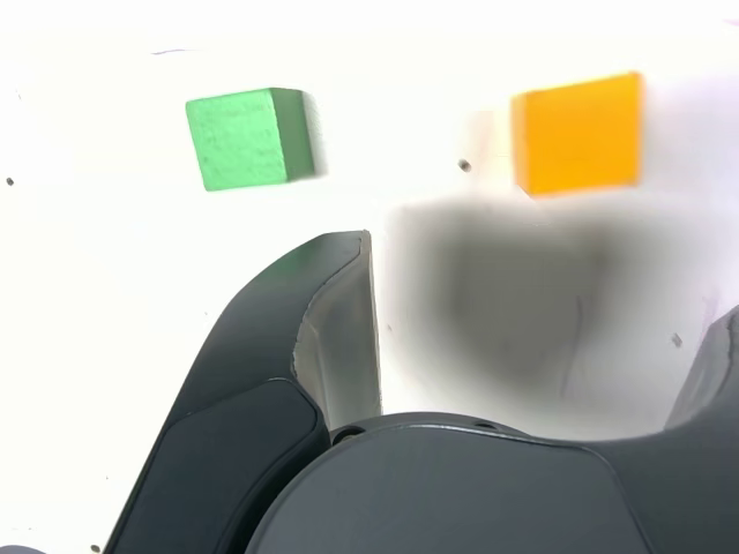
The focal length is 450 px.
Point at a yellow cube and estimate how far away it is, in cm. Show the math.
Location: (575, 132)
Edges: (573, 85), (585, 188)
Size in the image = sqrt((585 - 573)^2 + (188 - 85)^2) = 104 px
Actual size ≈ 3.8 cm
Distance from the camera = focal length * actual size / size in the image = 450 * 3.8 / 104 = 16.4 cm
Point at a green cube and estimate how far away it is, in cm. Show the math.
Location: (249, 135)
Edges: (195, 148), (307, 130)
Size in the image = sqrt((307 - 195)^2 + (148 - 130)^2) = 113 px
Actual size ≈ 5.2 cm
Distance from the camera = focal length * actual size / size in the image = 450 * 5.2 / 113 = 20.7 cm
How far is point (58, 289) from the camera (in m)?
0.287
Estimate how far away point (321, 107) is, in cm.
21.9
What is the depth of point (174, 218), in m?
0.254
